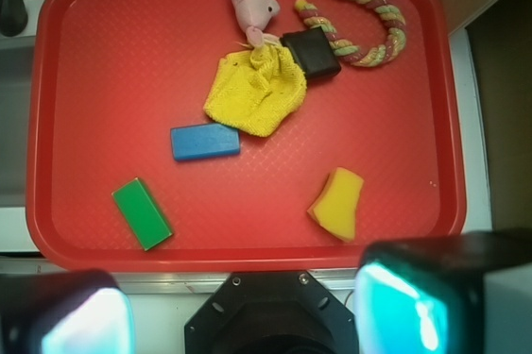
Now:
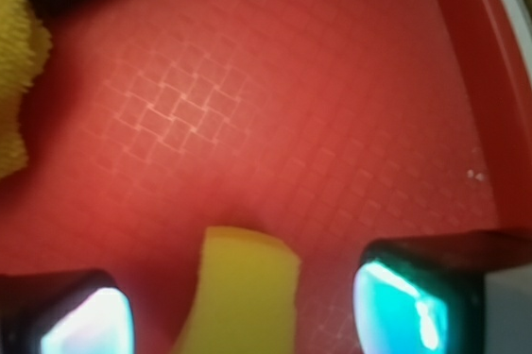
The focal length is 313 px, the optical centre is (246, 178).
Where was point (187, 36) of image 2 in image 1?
[337, 107]
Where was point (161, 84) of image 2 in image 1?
[325, 120]
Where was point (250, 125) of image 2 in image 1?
[351, 142]
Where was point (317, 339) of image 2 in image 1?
[356, 227]
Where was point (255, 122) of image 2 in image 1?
[353, 142]
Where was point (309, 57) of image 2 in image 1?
[378, 125]
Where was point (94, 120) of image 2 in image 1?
[300, 126]
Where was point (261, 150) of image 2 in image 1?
[353, 152]
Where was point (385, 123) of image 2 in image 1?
[400, 155]
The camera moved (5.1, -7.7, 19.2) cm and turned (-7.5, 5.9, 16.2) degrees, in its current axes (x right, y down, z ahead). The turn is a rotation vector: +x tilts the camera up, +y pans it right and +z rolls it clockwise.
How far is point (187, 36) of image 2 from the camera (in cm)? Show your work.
Match in image 1: (337, 107)
Lens distortion: small
With the camera's turn undone = (337, 107) rotated by (7.5, -5.9, -16.2) degrees = (277, 46)
Parallax in x = 277 - 187 = 90 px
Pixels from centre = 277 - 246 = 31 px
Depth = (focal length * move right - pixels from centre * move ahead) / parallax = (313 * 5.1 - 31 * 19.2) / 90 = (1596.3 - 595.2) / 90 = 1001.1 / 90 = 11.1 cm
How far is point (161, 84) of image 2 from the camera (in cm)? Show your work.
Match in image 1: (325, 120)
Lens distortion: small
With the camera's turn undone = (325, 120) rotated by (7.5, -5.9, -16.2) degrees = (269, 62)
Parallax in x = 269 - 161 = 108 px
Pixels from centre = 269 - 246 = 23 px
Depth = (focal length * move right - pixels from centre * move ahead) / parallax = (313 * 5.1 - 23 * 19.2) / 108 = (1596.3 - 441.6) / 108 = 1154.7 / 108 = 10.7 cm
